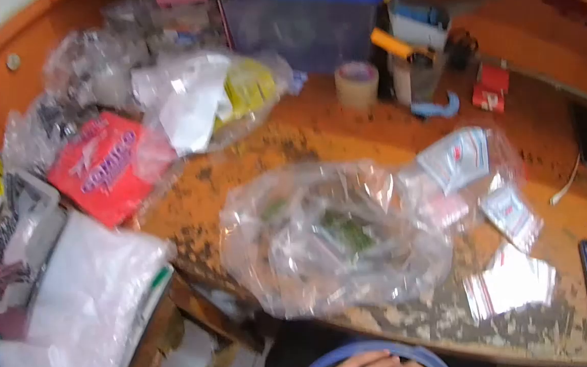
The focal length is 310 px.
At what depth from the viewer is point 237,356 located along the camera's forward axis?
3.521ft

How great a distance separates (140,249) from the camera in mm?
478

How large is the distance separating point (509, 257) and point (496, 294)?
0.221ft

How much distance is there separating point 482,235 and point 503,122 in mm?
317

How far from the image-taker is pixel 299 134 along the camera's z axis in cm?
63.8

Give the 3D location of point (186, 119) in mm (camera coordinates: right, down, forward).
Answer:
(-226, -134, 622)

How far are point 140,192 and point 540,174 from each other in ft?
2.711

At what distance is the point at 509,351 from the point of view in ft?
1.107

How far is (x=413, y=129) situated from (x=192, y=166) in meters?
0.468

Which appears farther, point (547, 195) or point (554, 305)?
point (547, 195)

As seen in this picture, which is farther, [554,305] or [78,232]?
[78,232]

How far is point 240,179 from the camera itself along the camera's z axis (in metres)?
0.579

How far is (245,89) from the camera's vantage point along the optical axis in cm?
66.3

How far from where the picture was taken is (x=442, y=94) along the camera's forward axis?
0.662 meters

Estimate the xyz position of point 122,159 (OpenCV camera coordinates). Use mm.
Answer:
(-408, -58, 658)

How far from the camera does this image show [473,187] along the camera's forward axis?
477 millimetres

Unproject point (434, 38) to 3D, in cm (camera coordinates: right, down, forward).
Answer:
(31.4, -33.8, 60.9)

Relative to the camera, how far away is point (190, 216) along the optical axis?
55.5cm

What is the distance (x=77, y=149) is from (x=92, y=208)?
21.5 cm

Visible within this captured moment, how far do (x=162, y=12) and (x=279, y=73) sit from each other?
0.514 metres
